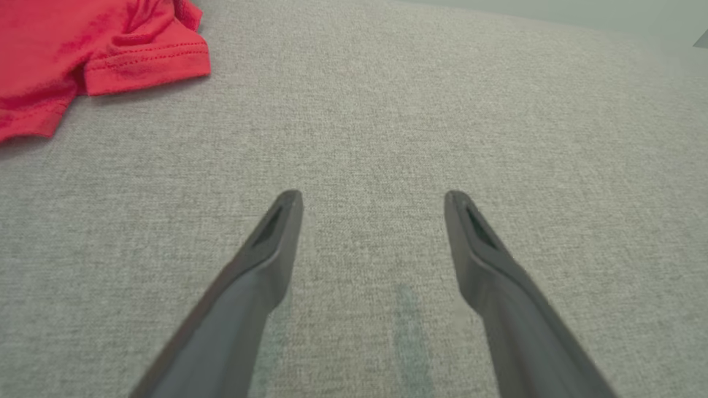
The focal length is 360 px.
**Find the depth of the point at <87, 277>. Use meters.**
0.122

**Estimate the camera's range to the point at <81, 67>. Use meters.**
0.161

**Can you estimate how far the point at <539, 235> is from the point at <87, 277>? Use meters.**
0.178

**Under 0.08 m from the camera, the point at <539, 235>?**
No.

**Measure how much further back the point at <101, 11> is relative to the point at <279, 397>. Use meters.**
0.055

**Distance of the point at <393, 92> from the lens? Use meters.**
0.201

**Tell me the distance between the camera and the point at <150, 244>. Use meters.**
0.131

